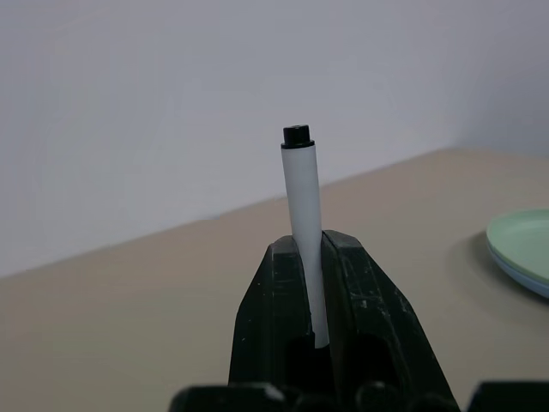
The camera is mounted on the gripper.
pixel column 352, row 310-pixel column 517, row 279 closer to camera = pixel column 352, row 310
camera range to pixel column 330, row 311 (cm) = 7.4
depth of pixel column 289, row 310 (cm) = 6.4
camera range to pixel column 492, row 276 (cm) = 36.0
pixel column 277, row 287 depth estimate (cm) = 6.9
pixel column 352, row 256 z-depth (cm) = 7.7
true distance pixel column 517, row 279 to pixel column 352, row 256 (cm) = 34.0
distance from pixel column 492, row 276 to pixel column 289, row 310 (cm) = 37.8
